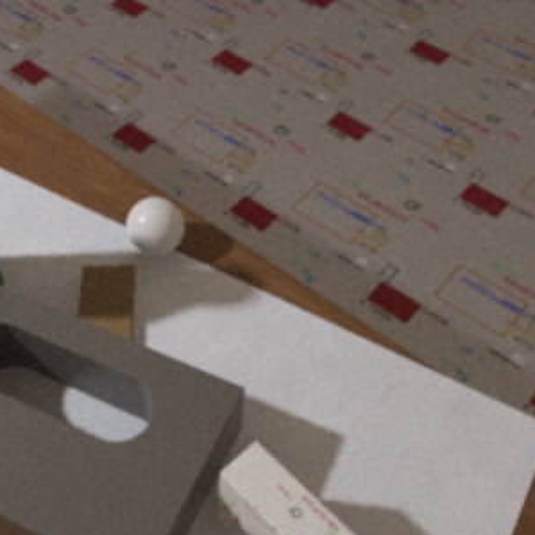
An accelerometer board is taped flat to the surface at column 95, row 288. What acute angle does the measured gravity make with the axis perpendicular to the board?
0°
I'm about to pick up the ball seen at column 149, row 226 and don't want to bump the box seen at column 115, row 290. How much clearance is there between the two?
11 mm
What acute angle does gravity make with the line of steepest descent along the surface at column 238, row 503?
1°
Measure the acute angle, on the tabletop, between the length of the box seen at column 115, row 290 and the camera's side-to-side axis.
86°
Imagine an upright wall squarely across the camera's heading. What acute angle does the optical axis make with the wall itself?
38°
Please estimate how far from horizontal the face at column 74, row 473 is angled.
0°
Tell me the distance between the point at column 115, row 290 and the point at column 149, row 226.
49 mm
